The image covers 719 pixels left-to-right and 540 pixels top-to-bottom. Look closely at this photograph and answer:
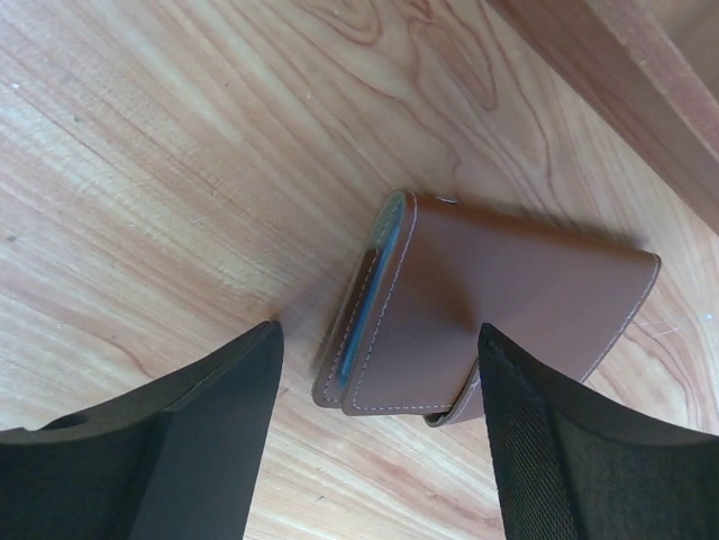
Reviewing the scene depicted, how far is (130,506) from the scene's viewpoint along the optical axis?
0.069 metres

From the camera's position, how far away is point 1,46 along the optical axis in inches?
3.94

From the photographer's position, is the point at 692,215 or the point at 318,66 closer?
the point at 318,66

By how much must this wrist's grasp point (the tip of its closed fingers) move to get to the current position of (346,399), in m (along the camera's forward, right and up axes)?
(0.003, -0.009, -0.022)

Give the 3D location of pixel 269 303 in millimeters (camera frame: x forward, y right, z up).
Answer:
(148, -27, -10)

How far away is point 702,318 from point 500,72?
16.1 cm

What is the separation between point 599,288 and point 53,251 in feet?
0.528

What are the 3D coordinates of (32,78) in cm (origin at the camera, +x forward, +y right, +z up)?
(10.4, -6.7, 4.0)

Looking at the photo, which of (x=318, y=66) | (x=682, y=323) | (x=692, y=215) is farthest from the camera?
(x=682, y=323)

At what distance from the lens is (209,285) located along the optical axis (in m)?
0.141

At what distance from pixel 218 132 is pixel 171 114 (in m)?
0.011

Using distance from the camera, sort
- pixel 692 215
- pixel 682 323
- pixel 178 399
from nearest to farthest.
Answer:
pixel 178 399 → pixel 692 215 → pixel 682 323

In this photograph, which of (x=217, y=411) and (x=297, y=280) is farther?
(x=297, y=280)

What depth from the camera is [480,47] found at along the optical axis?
0.119 metres

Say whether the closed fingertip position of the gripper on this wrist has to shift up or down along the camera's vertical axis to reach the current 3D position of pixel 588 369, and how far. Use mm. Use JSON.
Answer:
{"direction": "down", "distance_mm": 19}

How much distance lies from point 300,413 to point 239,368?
73 millimetres

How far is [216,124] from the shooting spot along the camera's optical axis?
11.7cm

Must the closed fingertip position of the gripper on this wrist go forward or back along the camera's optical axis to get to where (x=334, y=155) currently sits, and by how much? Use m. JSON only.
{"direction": "back", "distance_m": 0.022}

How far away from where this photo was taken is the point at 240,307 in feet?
0.483

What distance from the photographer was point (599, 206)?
0.156 m

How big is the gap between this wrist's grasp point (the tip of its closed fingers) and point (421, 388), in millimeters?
27

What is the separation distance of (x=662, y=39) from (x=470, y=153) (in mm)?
62

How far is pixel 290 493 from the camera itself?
8.02 inches

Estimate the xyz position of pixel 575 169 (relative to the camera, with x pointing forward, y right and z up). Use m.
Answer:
(0.146, 0.068, 0.031)

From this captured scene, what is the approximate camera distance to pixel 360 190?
0.134 meters
